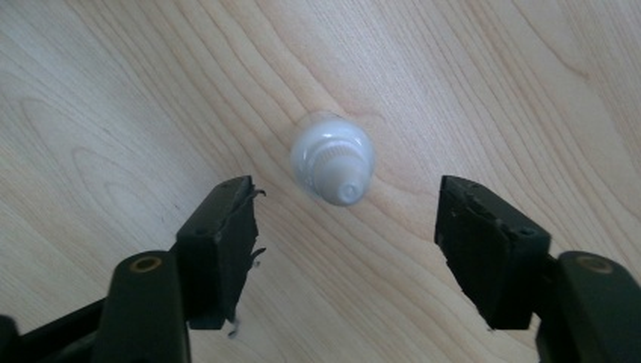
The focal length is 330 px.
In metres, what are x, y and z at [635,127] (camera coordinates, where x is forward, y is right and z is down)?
(0.173, 0.168, -0.028)

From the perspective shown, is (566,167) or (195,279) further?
(566,167)

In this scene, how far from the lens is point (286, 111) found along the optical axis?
6.23 inches

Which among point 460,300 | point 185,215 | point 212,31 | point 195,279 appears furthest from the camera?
point 460,300

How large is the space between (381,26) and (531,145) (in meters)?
0.10

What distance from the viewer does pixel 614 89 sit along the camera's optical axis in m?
0.17

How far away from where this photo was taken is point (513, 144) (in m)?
0.17

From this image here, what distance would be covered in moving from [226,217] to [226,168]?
0.09m

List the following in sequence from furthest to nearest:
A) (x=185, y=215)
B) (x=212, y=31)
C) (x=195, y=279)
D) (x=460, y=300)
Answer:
(x=460, y=300)
(x=185, y=215)
(x=212, y=31)
(x=195, y=279)

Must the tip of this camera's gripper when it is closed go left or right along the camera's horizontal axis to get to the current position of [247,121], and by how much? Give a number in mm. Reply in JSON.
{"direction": "left", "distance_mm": 44}

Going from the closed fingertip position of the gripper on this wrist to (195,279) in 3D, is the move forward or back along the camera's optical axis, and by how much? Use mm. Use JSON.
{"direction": "back", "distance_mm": 42}

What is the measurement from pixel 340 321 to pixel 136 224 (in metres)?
0.12

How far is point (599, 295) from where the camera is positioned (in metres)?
0.06

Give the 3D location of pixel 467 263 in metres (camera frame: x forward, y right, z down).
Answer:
(0.083, 0.038, 0.021)

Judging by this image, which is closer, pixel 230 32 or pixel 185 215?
pixel 230 32

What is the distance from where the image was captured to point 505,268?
0.223 ft

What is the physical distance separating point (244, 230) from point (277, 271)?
0.319 feet

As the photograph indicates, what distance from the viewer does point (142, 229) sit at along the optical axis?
0.17 metres

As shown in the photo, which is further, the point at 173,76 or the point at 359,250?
the point at 359,250

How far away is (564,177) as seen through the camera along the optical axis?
178 millimetres

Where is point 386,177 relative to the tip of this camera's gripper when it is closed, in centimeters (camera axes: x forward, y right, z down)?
(5.8, 2.6, -0.8)

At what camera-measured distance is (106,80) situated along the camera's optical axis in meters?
0.15

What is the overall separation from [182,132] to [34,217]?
88mm

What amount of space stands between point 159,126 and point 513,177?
0.18 metres

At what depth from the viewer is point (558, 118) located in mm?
169

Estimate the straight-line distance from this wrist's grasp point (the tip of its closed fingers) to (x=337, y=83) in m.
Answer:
0.07

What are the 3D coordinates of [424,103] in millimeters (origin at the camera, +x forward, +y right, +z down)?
(162, 51, -38)
